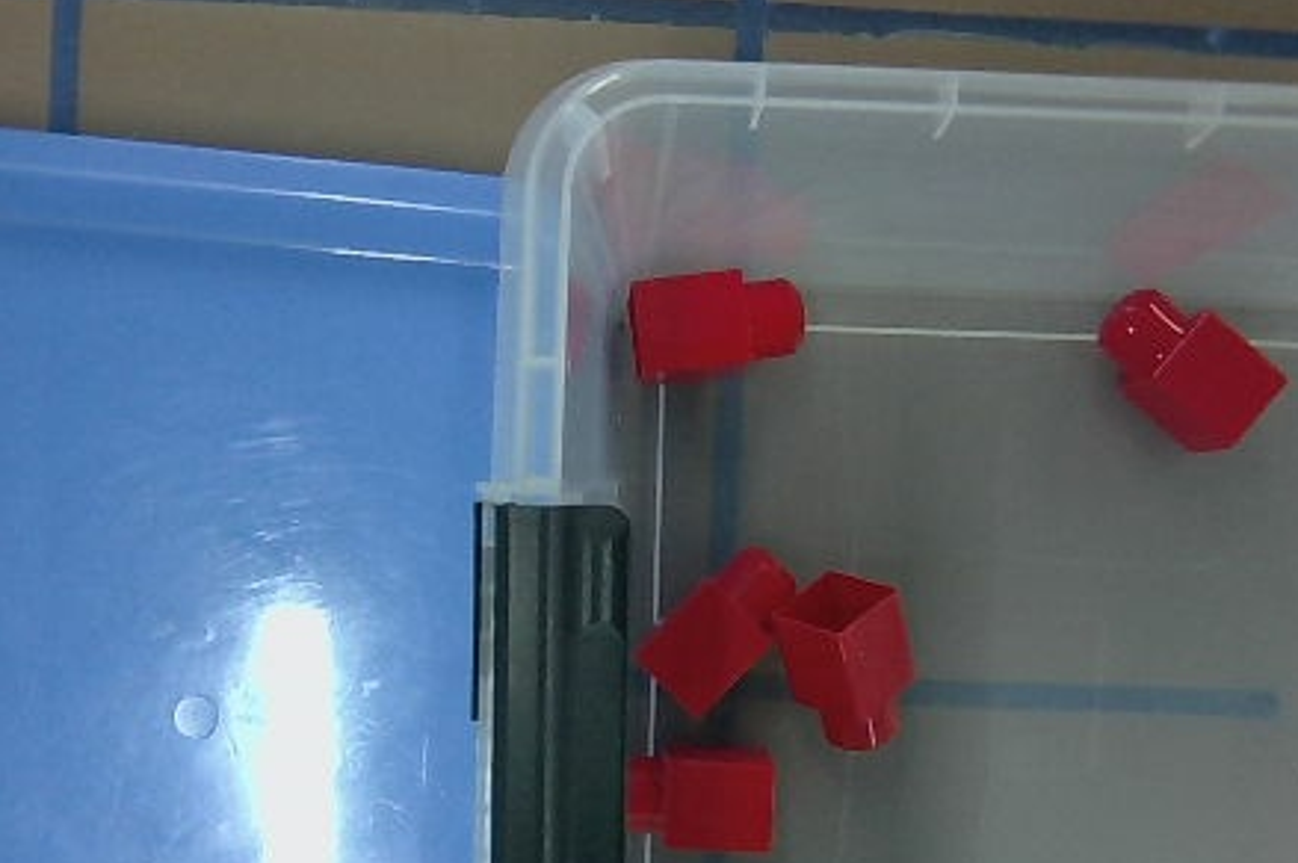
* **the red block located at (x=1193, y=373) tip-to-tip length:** 2 inches
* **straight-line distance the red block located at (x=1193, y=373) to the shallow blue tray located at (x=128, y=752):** 15 inches
